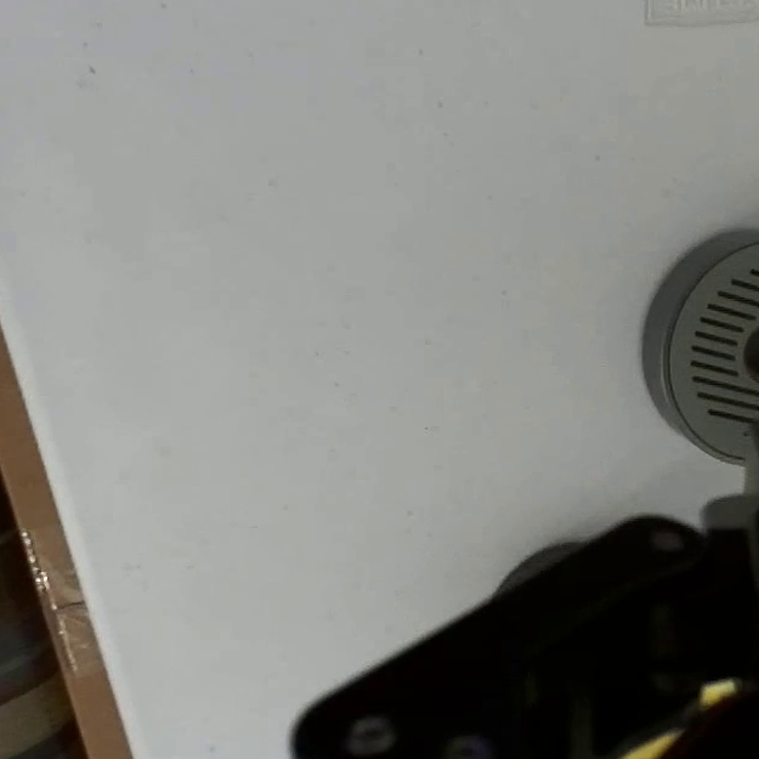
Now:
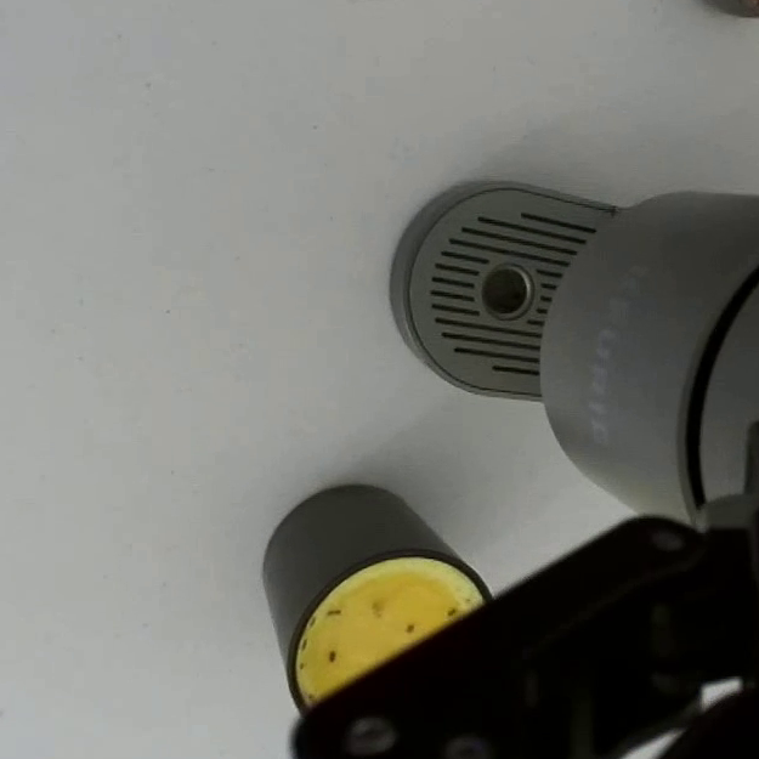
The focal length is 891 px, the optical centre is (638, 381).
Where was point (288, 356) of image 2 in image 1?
[535, 402]
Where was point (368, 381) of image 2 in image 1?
[610, 435]
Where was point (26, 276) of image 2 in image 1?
[295, 299]
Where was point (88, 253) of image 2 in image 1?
[357, 279]
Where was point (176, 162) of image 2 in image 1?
[453, 189]
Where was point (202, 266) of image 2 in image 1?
[464, 301]
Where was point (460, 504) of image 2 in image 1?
hidden
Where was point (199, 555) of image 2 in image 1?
[421, 604]
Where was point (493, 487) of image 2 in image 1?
hidden
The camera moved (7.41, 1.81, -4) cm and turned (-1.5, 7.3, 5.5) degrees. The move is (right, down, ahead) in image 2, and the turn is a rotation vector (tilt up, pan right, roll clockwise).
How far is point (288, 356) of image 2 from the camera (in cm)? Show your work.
In image 1: (535, 402)
Lens distortion: small
Corrected for the turn = (535, 402) rotated by (1.5, -7.3, -5.5) degrees = (419, 394)
Shift in x = 419 - 288 = 131 px
Pixels from centre = 419 - 638 = -219 px
Depth = (focal length × move right - pixels from centre × move ahead) / shift = (891 × 7.41 - (-219) × (-4)) / 131 = (6602.31 - 876) / 131 = 5726.31 / 131 = 43.7 cm
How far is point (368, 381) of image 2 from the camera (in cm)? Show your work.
In image 1: (610, 435)
Lens distortion: small
Corrected for the turn = (610, 435) rotated by (1.5, -7.3, -5.5) degrees = (500, 420)
Shift in x = 500 - 368 = 132 px
Pixels from centre = 500 - 638 = -138 px
Depth = (focal length × move right - pixels from centre × move ahead) / shift = (891 × 7.41 - (-138) × (-4)) / 132 = (6602.31 - 552) / 132 = 6050.31 / 132 = 45.8 cm
